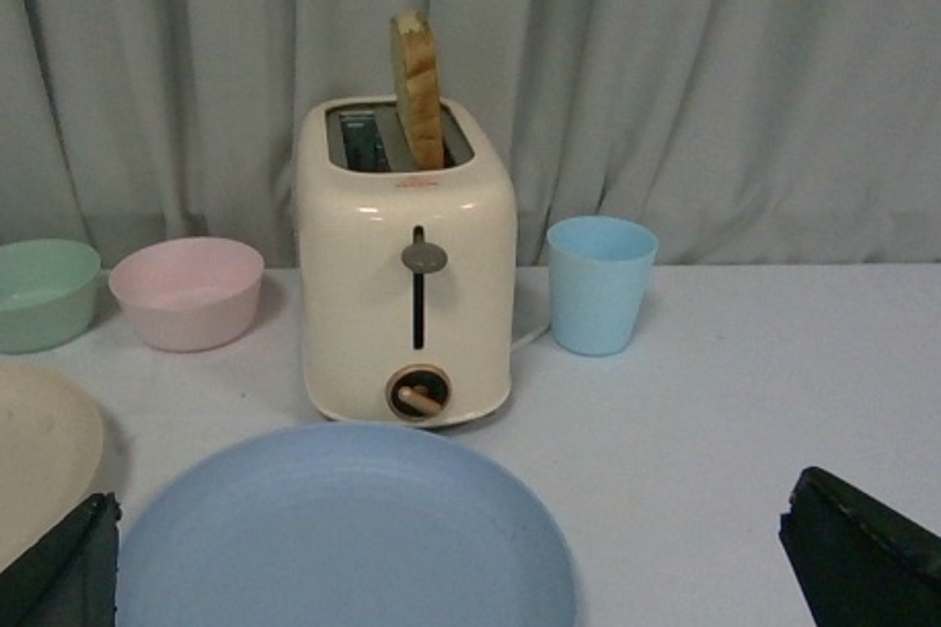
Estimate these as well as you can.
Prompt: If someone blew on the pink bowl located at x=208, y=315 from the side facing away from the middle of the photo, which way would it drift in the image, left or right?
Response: right

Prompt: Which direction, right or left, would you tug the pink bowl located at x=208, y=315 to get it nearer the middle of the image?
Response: right

